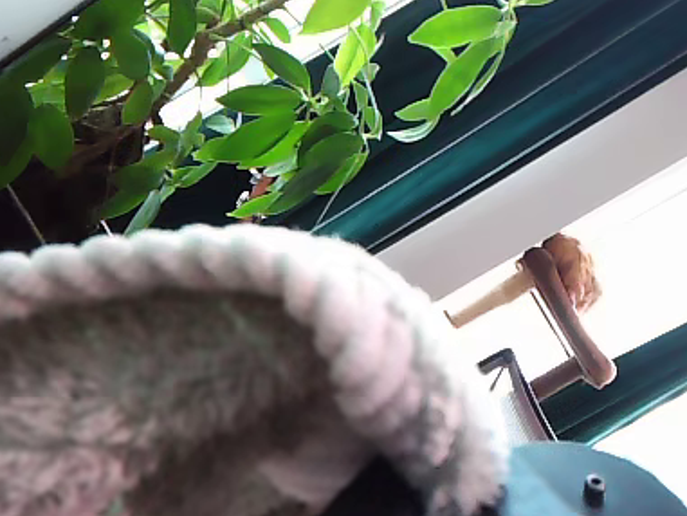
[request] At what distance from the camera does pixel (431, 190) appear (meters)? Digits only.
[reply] 1.647
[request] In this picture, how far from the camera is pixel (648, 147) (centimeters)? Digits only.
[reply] 187.2
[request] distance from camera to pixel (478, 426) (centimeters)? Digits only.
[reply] 9.7
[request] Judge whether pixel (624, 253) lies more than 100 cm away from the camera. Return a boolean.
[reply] True
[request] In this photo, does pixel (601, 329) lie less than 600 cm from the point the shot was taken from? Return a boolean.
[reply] True
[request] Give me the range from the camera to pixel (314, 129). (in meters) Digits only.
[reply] 0.530
